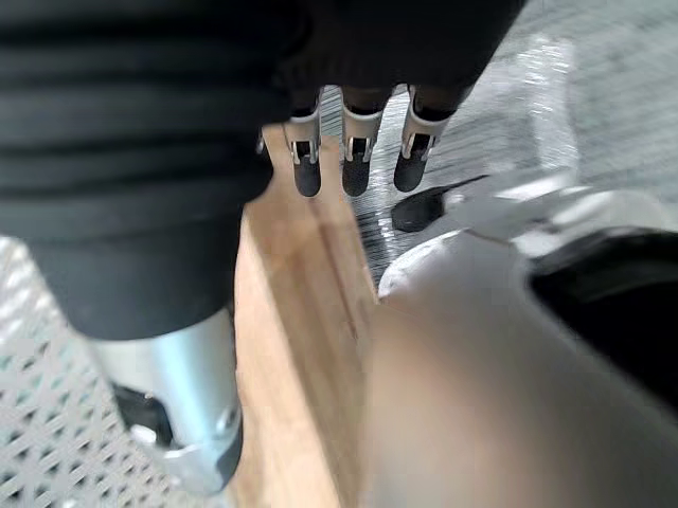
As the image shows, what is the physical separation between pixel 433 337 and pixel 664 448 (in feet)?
0.207

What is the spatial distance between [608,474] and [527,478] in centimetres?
1.7

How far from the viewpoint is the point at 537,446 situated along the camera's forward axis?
8.2cm

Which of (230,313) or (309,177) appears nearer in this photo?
(230,313)

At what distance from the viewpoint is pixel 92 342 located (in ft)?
0.227

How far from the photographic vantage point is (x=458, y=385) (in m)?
0.103

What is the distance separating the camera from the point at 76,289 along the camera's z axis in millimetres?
64

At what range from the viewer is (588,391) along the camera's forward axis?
8.2 cm

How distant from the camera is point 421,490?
91mm

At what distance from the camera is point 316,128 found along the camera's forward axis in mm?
141

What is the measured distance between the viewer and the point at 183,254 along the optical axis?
62mm

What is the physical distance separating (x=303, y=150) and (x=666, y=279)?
0.515 feet

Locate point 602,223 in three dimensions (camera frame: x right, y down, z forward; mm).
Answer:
(123, -19, 145)

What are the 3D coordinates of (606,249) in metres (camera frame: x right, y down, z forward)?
(0.116, -0.007, 0.134)

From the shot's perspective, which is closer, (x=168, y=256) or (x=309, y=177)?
(x=168, y=256)

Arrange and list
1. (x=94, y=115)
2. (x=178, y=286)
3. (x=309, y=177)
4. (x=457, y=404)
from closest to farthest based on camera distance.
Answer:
1. (x=94, y=115)
2. (x=178, y=286)
3. (x=457, y=404)
4. (x=309, y=177)

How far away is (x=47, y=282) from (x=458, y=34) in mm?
101

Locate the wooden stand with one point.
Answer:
[303,349]
